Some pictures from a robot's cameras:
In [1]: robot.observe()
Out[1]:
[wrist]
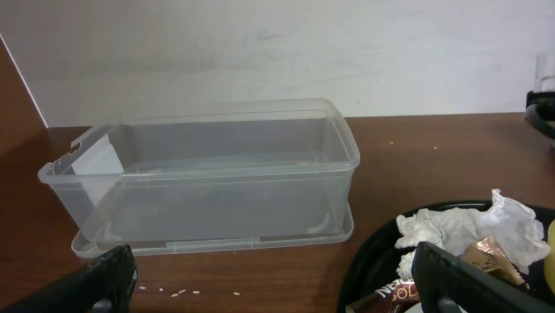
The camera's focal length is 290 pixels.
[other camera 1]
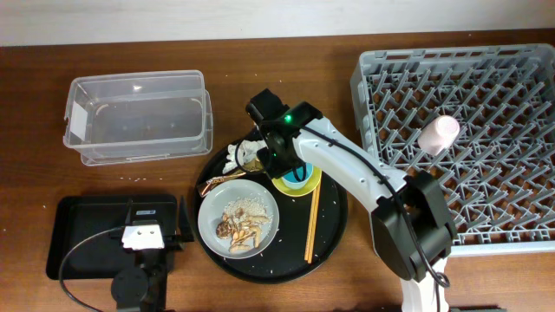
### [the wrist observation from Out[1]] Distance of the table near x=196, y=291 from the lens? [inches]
10.8 inches

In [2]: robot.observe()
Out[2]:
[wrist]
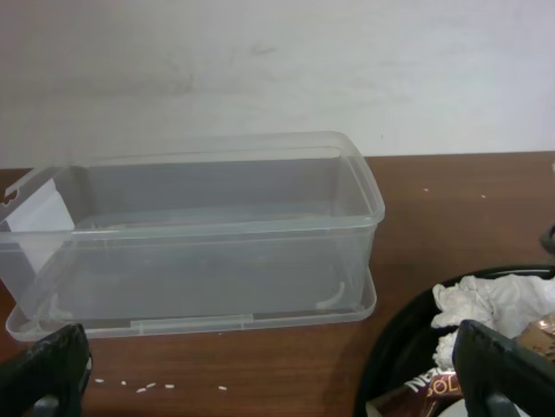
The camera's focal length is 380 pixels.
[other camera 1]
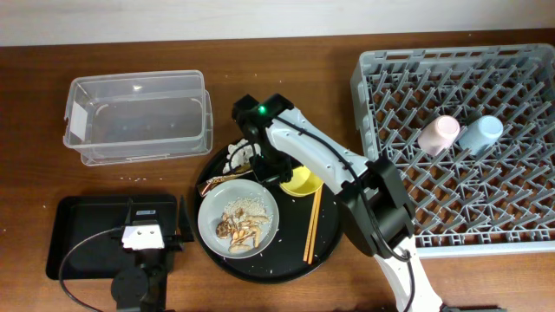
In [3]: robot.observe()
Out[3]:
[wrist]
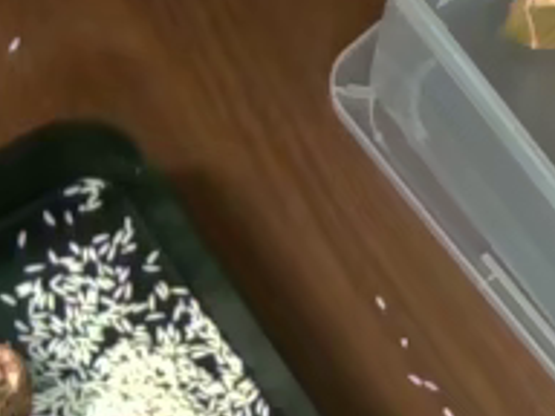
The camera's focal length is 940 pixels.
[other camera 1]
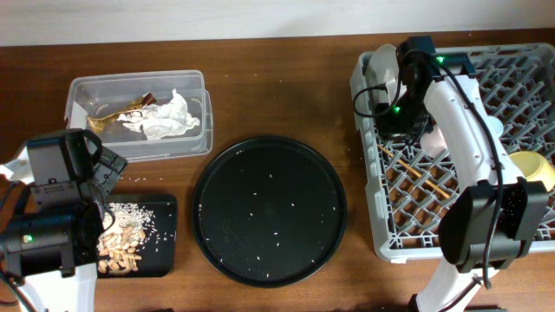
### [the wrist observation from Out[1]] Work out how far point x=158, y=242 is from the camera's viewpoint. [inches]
12.6 inches

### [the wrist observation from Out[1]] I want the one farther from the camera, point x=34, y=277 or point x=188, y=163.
point x=188, y=163

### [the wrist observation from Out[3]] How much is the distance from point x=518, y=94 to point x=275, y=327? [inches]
6.1 inches

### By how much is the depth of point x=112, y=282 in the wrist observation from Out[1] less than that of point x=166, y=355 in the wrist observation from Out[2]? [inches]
8.5 inches

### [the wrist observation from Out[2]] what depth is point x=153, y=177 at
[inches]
17.4 inches

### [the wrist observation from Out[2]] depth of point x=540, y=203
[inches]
18.7 inches

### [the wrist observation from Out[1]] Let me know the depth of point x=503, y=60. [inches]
21.9 inches

